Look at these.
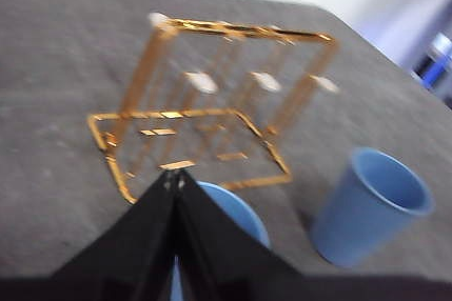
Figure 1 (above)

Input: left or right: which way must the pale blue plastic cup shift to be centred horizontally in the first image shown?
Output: left
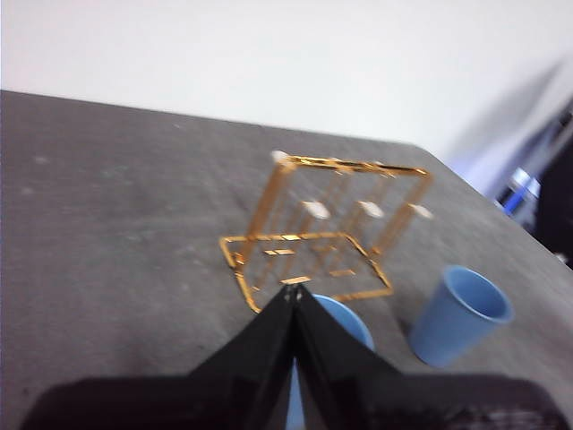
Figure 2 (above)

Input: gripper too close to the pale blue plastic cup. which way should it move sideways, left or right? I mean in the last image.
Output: left
